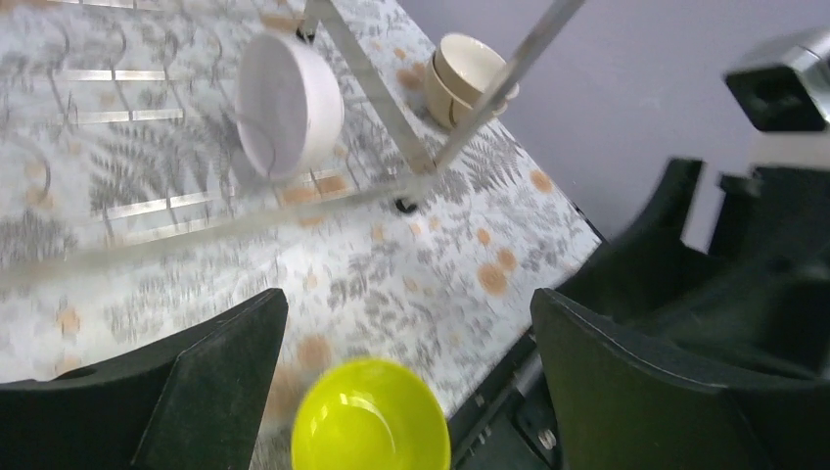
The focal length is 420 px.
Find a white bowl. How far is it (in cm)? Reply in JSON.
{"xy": [289, 98], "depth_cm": 30.8}
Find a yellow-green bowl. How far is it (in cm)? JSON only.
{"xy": [370, 425], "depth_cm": 32.4}
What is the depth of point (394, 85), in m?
0.565
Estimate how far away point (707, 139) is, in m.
0.547
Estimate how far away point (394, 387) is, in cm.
32.1
